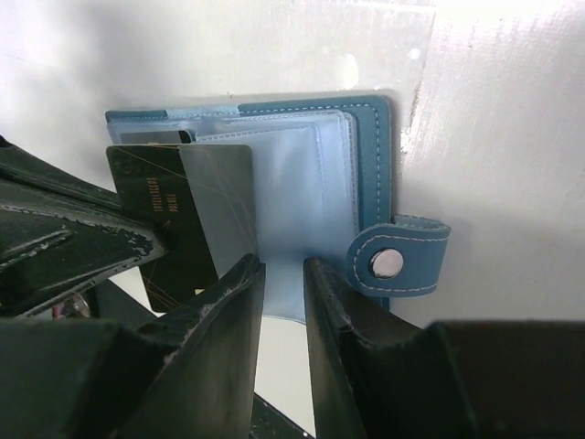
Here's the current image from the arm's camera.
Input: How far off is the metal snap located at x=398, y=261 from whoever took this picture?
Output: Maybe 4.7 inches.
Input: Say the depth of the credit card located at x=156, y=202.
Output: Approximately 5.7 inches.
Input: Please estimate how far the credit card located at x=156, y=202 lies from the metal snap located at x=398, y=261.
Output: Straight line: 3.8 inches.
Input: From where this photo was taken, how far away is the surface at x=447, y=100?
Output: That's 4.1 inches.
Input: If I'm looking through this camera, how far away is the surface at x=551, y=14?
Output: It's 3.3 inches away.
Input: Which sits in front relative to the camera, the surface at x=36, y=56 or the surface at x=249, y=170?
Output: Should be the surface at x=249, y=170.
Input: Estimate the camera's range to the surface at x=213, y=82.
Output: 6.1 inches or so.
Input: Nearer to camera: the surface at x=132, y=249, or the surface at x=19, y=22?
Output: The surface at x=132, y=249 is closest.
